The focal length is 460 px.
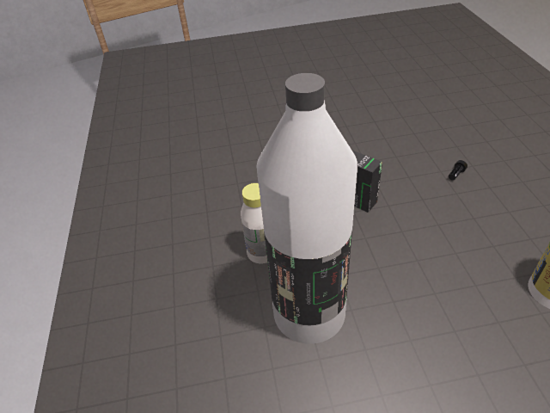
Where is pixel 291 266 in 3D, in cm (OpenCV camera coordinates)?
(1.6, 5.7, 43.6)

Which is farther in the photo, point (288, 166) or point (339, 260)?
point (339, 260)

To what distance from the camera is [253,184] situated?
566 mm

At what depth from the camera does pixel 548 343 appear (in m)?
0.512

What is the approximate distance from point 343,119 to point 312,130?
0.521 metres

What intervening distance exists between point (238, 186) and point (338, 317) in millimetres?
302

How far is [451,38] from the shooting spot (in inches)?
41.90

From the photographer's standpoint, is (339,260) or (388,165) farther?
(388,165)

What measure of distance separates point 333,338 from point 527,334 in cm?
22.1

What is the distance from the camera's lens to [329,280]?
452mm

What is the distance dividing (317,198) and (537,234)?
417 millimetres

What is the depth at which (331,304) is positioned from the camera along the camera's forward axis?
1.589 ft

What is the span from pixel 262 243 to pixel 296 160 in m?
0.247

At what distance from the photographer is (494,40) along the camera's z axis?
1.042m

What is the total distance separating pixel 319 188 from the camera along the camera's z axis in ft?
1.205

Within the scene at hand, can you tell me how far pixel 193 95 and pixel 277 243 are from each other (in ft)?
2.009

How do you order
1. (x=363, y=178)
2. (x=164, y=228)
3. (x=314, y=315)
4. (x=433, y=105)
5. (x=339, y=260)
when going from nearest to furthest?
(x=339, y=260), (x=314, y=315), (x=363, y=178), (x=164, y=228), (x=433, y=105)

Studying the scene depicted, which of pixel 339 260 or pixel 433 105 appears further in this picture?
pixel 433 105

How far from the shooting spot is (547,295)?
1.753 ft

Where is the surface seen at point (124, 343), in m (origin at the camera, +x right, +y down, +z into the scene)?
(-0.180, 0.164, 0.546)

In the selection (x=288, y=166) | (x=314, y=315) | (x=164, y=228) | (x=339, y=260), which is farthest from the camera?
(x=164, y=228)

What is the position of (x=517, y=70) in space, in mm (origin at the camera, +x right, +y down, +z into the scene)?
(501, -281, 943)

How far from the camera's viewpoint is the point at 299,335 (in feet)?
1.714
